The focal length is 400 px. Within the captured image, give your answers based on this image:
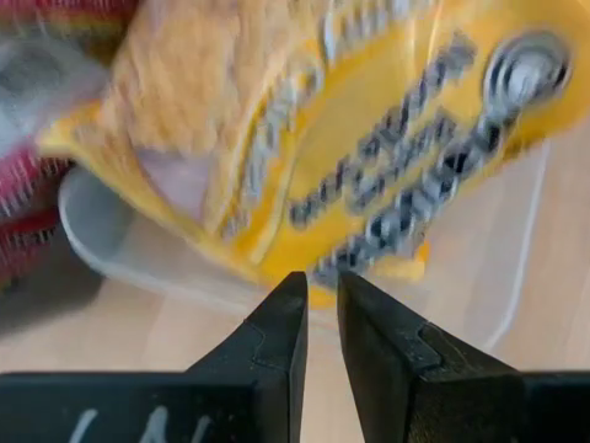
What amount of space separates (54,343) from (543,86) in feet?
0.742

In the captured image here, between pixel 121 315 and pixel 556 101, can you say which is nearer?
pixel 556 101

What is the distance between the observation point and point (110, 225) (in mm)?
189

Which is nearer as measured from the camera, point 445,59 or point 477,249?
point 445,59

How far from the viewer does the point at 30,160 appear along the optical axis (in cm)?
13.9

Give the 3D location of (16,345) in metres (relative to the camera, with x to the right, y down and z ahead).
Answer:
(-0.136, 0.061, 0.190)

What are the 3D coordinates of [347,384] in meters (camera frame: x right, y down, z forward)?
(0.024, 0.075, 0.183)

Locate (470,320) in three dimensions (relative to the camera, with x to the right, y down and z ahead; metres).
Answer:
(0.081, 0.046, 0.185)

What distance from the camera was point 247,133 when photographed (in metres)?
0.130

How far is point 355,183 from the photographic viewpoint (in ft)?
0.435

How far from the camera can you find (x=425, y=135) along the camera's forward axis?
0.404 feet

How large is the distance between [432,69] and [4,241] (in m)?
0.157

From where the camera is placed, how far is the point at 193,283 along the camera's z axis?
0.192 metres

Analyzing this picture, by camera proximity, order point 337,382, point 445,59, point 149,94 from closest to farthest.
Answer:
point 445,59, point 149,94, point 337,382

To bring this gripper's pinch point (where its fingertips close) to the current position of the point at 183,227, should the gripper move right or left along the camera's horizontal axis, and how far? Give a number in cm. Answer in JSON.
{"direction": "left", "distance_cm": 4.8}

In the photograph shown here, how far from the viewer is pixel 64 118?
0.140 m

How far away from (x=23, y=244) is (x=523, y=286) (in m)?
0.216

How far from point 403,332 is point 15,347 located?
0.201m

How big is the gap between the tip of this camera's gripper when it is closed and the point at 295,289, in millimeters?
20

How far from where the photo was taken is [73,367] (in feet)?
0.617

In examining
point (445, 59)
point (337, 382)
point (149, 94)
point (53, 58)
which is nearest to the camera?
point (445, 59)

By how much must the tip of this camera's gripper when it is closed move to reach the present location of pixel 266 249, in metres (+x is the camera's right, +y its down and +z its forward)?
(-0.019, -0.010, 0.035)

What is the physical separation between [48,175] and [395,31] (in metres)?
0.132

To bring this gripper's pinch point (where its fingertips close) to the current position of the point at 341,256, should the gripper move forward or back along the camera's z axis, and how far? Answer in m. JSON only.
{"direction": "forward", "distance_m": 0.035}

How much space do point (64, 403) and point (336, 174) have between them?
108 millimetres

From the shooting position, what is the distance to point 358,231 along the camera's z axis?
0.457 feet

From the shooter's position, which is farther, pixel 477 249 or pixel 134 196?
pixel 477 249
